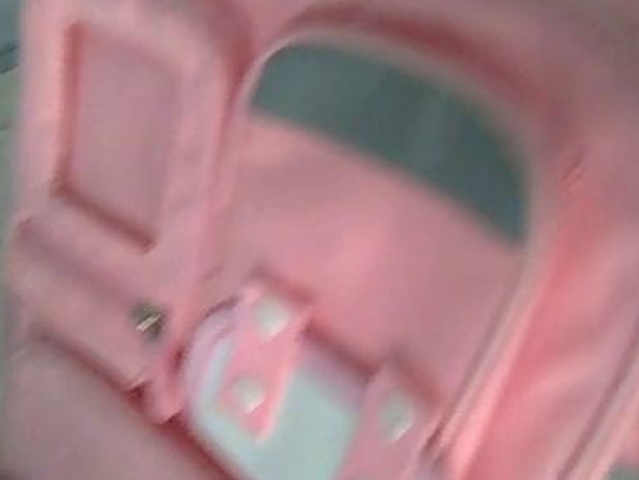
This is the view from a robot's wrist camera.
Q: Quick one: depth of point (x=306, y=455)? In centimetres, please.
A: About 21.5 centimetres.
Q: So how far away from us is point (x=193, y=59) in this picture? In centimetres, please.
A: 23.3 centimetres from the camera.
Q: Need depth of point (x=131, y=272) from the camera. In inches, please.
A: The depth is 10.7 inches.
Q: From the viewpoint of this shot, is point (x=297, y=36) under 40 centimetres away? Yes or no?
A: yes
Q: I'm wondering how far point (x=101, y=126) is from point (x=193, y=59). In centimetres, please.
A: Roughly 6.8 centimetres.
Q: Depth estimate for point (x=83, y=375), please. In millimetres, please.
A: Roughly 290 millimetres.
